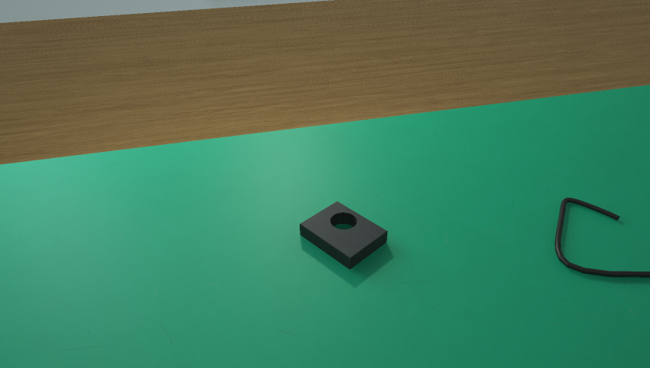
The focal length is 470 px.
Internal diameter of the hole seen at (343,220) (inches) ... 1.1
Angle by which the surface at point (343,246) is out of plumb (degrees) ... 89
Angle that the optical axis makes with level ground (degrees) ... 35
